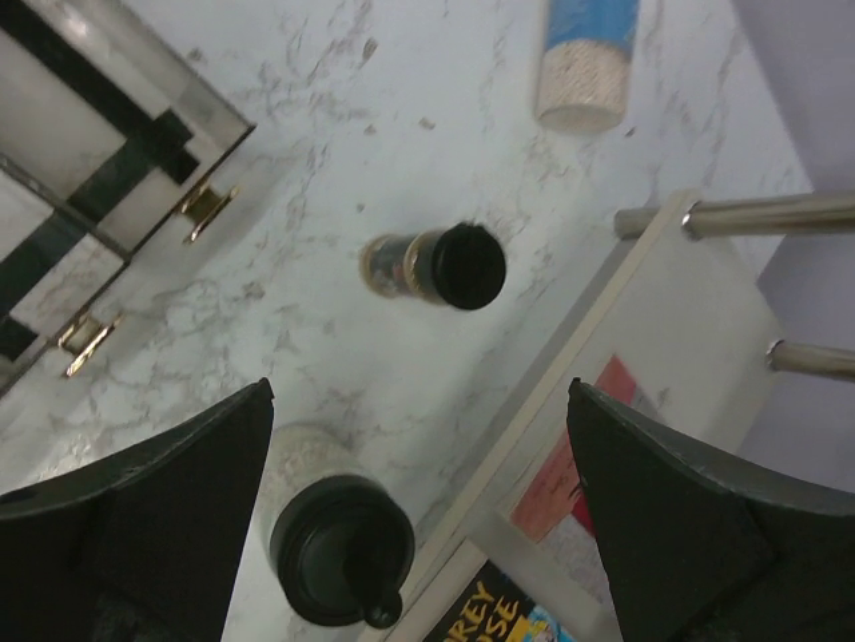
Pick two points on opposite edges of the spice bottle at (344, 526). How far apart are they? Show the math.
Real span ~ 7.2 cm
Endpoints: (262, 526), (410, 526)
Span in pixels = 410 - 262 = 148 px
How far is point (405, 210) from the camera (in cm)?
34.0
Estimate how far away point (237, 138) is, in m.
0.29
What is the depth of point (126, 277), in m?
0.27
